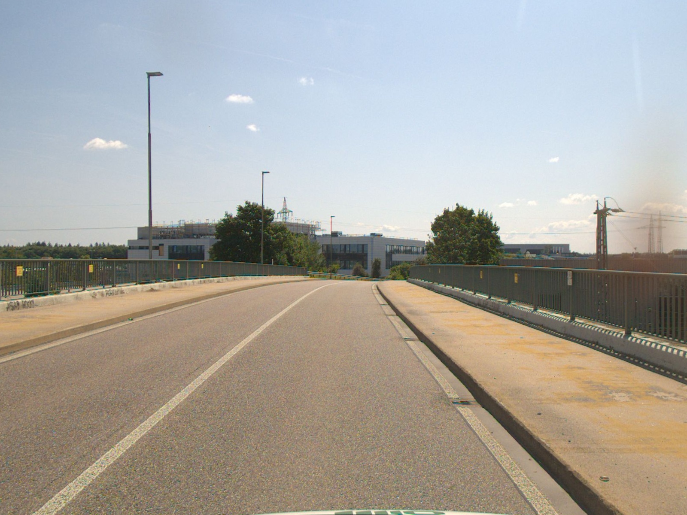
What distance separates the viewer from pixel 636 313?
10.1 meters

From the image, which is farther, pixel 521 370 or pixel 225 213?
pixel 225 213

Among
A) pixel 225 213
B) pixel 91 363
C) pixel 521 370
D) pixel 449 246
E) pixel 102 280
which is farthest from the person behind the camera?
pixel 225 213

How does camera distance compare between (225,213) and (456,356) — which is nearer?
(456,356)

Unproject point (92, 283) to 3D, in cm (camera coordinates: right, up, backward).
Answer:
(-762, -74, -2114)

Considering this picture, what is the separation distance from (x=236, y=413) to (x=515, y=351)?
4.83 m

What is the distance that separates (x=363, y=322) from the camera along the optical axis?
647 inches

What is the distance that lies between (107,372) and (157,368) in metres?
0.65

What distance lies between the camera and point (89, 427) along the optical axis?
607 centimetres

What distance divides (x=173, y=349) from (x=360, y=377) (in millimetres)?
3821

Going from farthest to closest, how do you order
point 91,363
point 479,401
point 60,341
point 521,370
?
point 60,341 → point 91,363 → point 521,370 → point 479,401

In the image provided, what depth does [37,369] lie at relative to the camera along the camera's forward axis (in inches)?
354

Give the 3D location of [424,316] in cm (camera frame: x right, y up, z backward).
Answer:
(196, -135, -1668)

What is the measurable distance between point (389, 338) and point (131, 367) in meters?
5.41

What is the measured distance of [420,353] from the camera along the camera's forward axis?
36.5 feet

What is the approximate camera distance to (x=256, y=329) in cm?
1441

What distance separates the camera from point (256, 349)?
37.0 ft

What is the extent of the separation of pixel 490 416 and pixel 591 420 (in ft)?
3.81

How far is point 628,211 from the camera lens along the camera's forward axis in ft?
145

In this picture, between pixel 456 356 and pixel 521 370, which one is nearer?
pixel 521 370

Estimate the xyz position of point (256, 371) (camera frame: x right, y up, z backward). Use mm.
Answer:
(-1159, -1433, -9215)

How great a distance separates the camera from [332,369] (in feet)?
30.8

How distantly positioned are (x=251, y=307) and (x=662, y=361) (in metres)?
13.7
